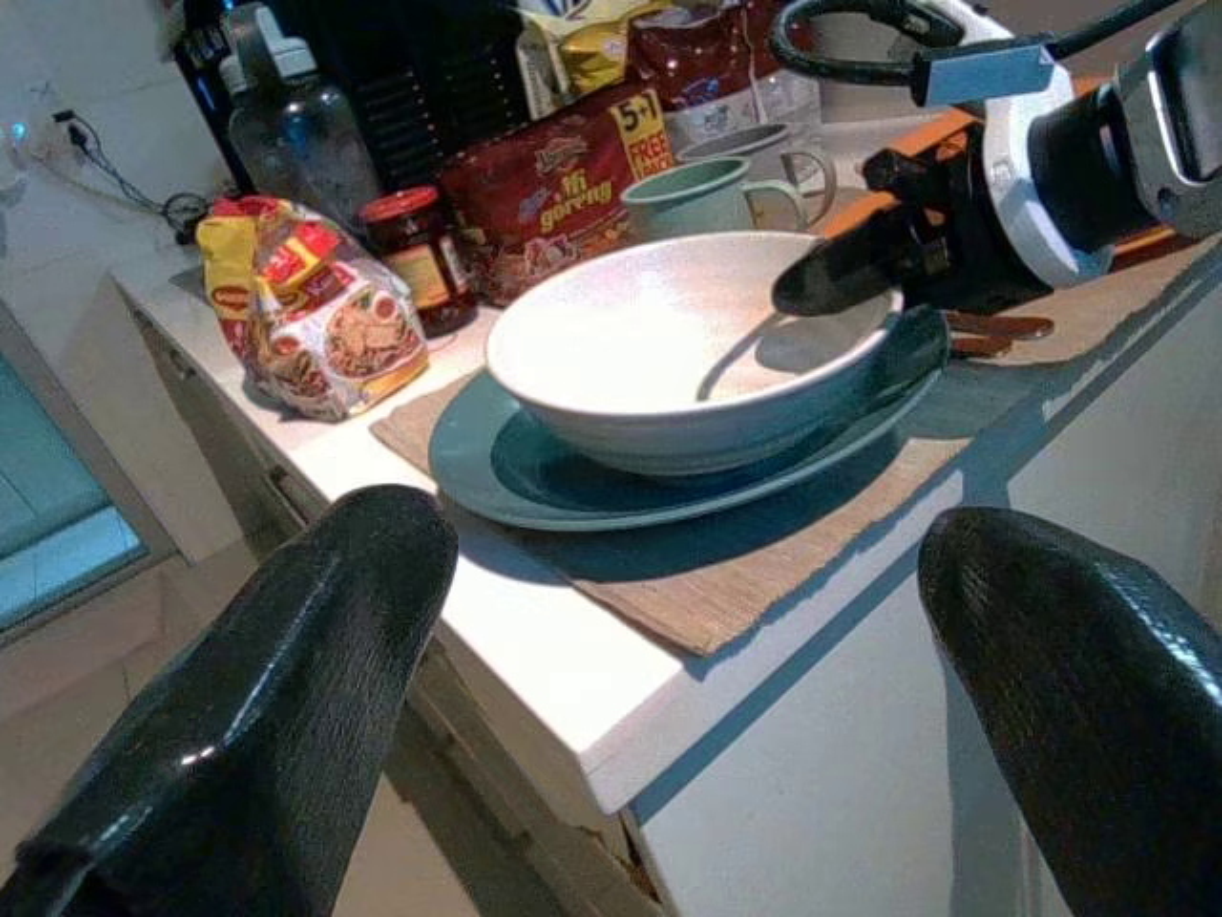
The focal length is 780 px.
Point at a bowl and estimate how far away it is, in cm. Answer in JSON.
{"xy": [655, 354], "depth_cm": 37.4}
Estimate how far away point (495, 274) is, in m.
0.59
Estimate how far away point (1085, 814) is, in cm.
7.0
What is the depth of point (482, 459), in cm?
35.6
